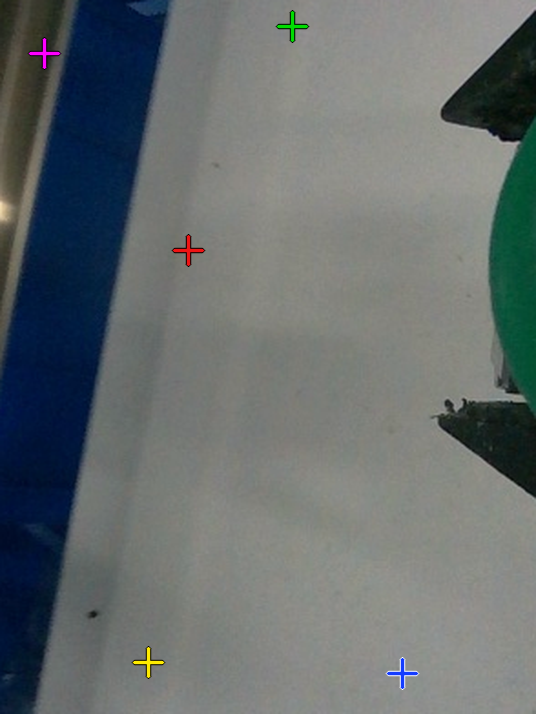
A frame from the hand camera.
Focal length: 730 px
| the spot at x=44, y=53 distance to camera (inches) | 10.2 |
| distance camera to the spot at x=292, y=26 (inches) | 11.8 |
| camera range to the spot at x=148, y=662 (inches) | 12.2 |
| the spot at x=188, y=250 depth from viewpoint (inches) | 12.6 |
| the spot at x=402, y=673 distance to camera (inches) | 9.5 |
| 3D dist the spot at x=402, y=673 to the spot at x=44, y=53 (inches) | 9.8 |
